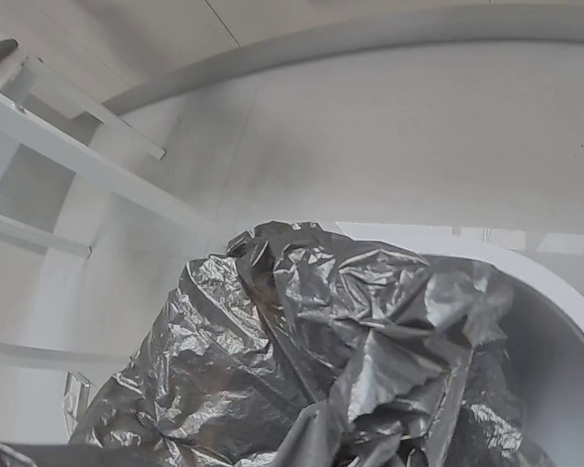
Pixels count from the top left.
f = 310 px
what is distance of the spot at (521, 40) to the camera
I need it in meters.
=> 0.413
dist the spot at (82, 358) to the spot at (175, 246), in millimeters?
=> 275
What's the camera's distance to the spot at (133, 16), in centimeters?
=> 52.0
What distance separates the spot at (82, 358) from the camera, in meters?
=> 0.477
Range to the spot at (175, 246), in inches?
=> 23.9
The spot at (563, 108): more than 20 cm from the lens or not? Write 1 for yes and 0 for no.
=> 1
